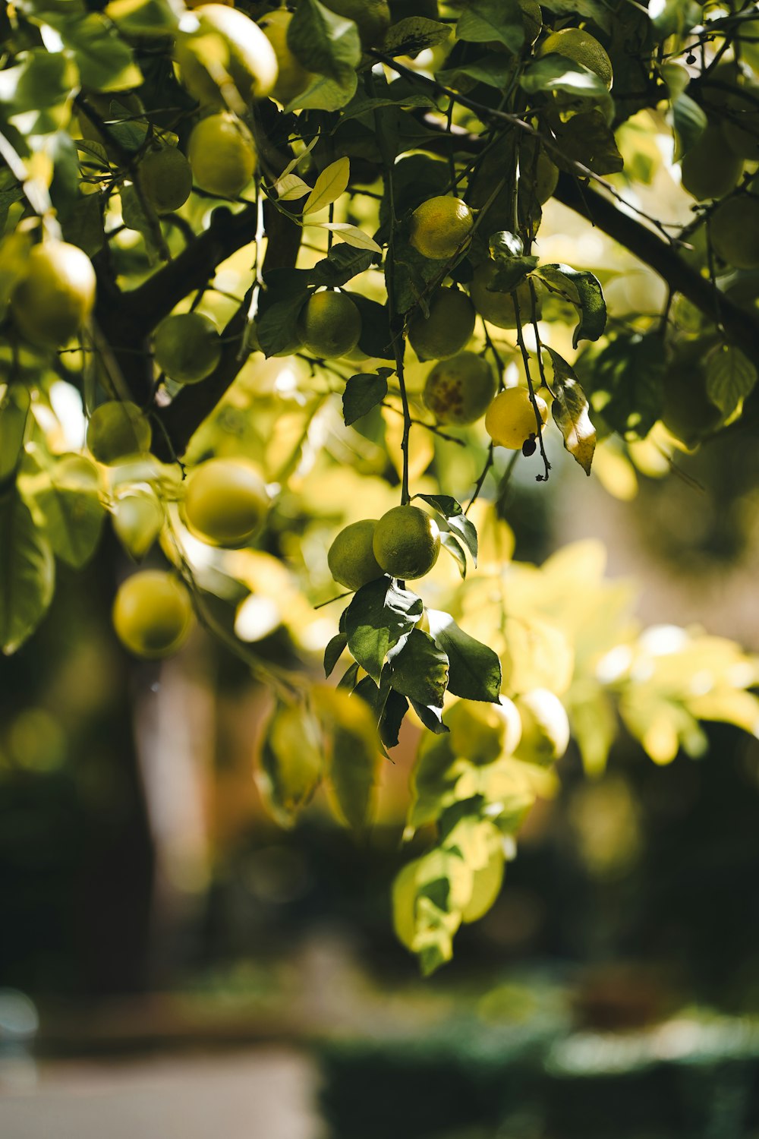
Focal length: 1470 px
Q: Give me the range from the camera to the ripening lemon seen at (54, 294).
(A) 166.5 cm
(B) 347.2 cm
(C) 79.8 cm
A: C
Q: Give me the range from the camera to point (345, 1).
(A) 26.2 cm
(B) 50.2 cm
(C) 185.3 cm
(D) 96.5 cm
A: D
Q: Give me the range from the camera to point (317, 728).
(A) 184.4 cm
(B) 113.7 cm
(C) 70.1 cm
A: B
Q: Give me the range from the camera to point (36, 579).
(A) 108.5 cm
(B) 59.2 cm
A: A
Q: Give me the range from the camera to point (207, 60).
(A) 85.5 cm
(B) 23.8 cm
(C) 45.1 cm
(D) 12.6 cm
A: A
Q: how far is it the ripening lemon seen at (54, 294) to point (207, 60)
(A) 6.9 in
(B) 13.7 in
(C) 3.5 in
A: A
